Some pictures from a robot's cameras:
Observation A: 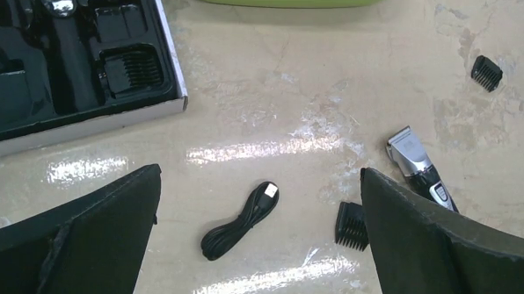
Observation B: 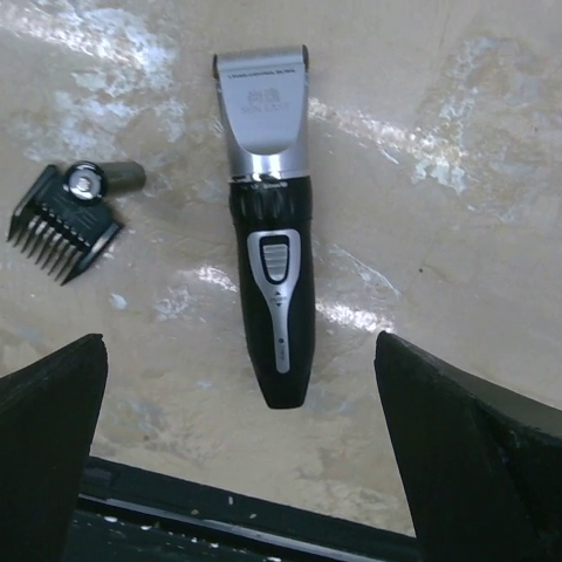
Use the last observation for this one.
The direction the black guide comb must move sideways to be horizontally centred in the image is right.
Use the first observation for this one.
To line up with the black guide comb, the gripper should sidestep right.
